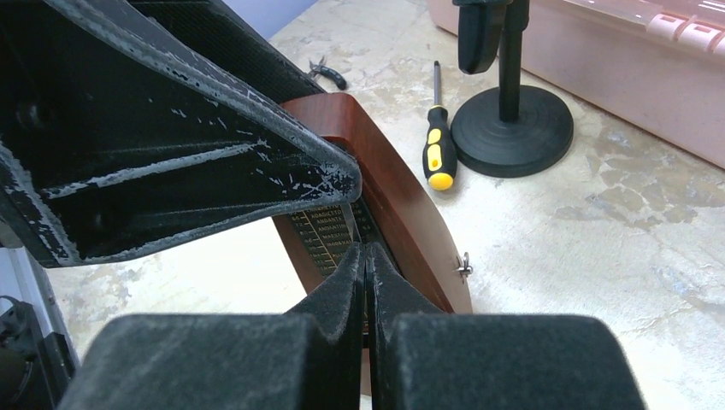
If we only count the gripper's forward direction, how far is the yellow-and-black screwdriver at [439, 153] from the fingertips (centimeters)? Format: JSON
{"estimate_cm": 16}
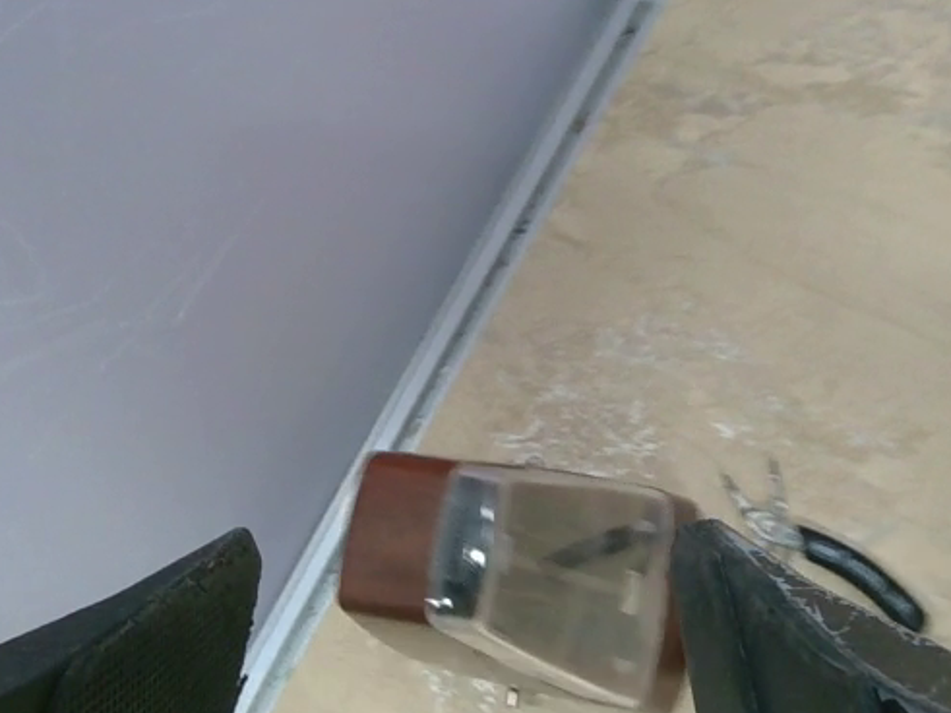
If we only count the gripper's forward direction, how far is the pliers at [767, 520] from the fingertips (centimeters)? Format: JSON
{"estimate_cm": 12}
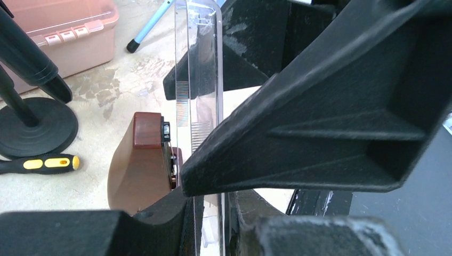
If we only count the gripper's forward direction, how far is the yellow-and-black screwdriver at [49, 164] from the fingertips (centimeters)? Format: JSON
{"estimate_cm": 10}
